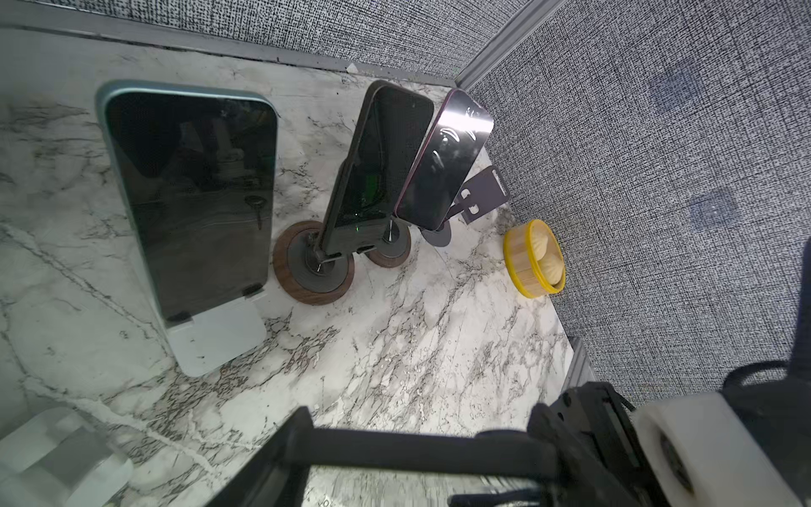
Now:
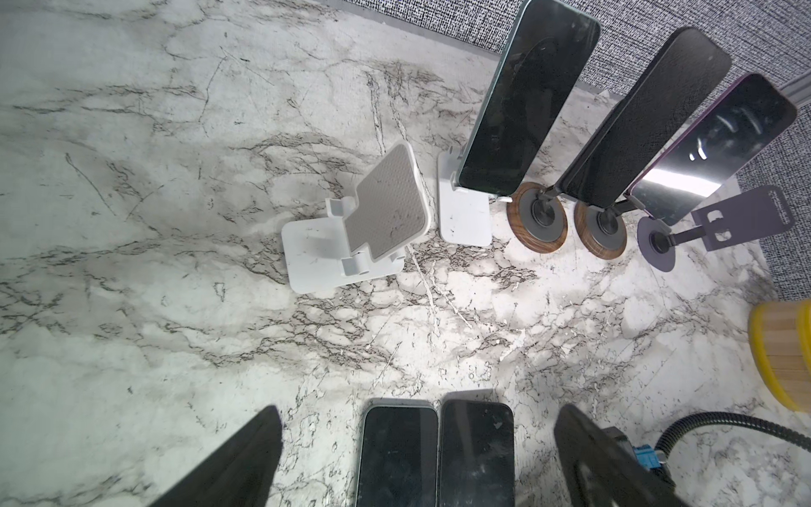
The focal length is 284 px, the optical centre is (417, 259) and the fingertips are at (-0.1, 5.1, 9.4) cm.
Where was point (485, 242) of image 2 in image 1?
[259, 337]
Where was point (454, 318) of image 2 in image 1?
[250, 456]
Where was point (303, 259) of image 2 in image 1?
out of view
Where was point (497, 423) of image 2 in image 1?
out of view
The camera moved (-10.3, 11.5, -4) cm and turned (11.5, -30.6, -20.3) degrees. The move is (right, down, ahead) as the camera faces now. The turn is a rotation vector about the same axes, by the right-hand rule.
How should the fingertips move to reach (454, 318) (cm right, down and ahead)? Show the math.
In image 1: (250, 456)
Lens distortion: small
Corrected for the turn = (250, 456) rotated by (-11.5, 30.6, 20.3) degrees = (345, 455)
Parallax in y = 455 - 318 = 137 px
Pixels from centre = 455 - 259 = 196 px
Depth = (focal length * move down - pixels from centre * move ahead) / parallax = (284 * 11.5 - 196 * (-4)) / 137 = (3266 - (-784)) / 137 = 4050 / 137 = 29.6 cm
Right of the camera ≈ 3.9 cm
Down from the camera ≈ 5.7 cm
From the fingertips = (right, down, depth) - fingertips = (3.9, 5.7, 29.6) - (-0.1, 5.1, 9.4) = (4.0, 0.6, 20.2) cm
Between the fingers? no
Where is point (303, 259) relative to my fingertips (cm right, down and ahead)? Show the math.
In image 1: out of view, so can't triangulate
Depth by eye ≈ 26.1 cm
Right of the camera = (x - centre x) * depth / focal length = (303 - 417) * 26.1 / 284 = -10.5 cm
Down from the camera = (y - centre y) * depth / focal length = (259 - 259) * 26.1 / 284 = 0.0 cm
From the fingertips = (right, down, depth) - fingertips = (-10.5, 0.0, 26.1) - (-0.1, 5.1, 9.4) = (-10.4, -5.1, 16.7) cm
Between the fingers? no
